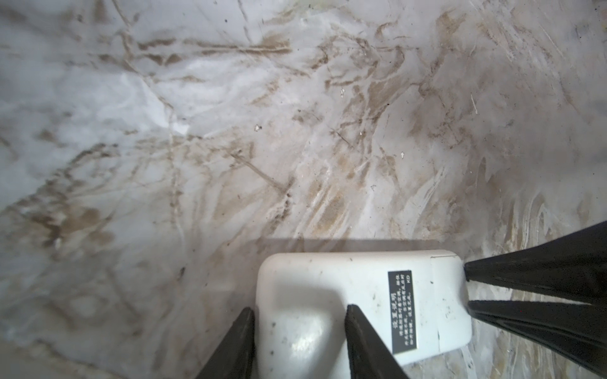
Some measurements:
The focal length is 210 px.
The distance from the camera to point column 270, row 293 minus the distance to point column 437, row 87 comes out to -90 mm.
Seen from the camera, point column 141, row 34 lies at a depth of 101 mm.
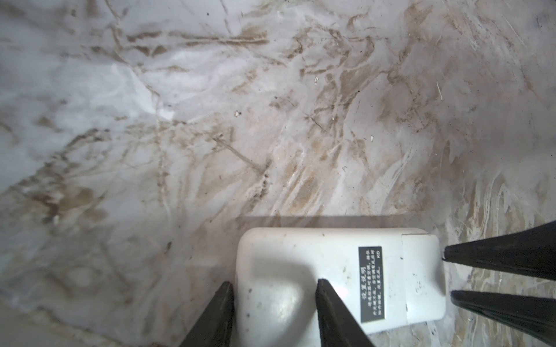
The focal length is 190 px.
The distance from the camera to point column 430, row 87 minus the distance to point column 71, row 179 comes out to 103 mm.
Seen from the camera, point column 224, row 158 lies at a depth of 108 mm.
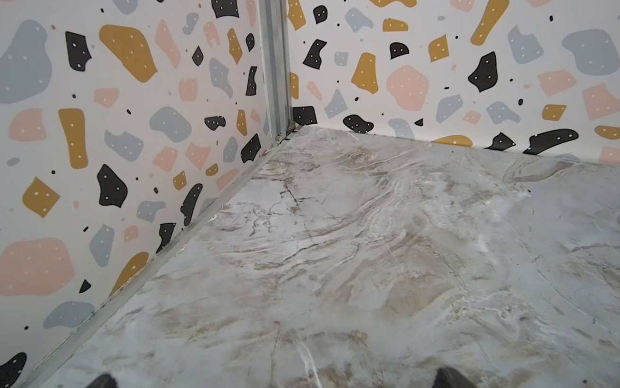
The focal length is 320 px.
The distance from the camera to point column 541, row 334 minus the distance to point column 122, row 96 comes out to -72 mm.
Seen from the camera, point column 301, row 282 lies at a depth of 271 mm.
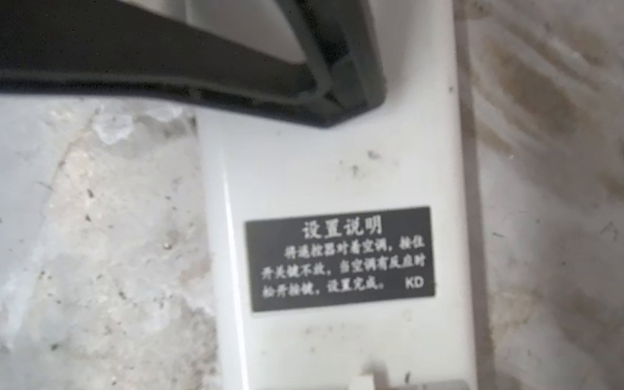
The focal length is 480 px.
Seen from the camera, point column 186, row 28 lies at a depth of 75 mm.
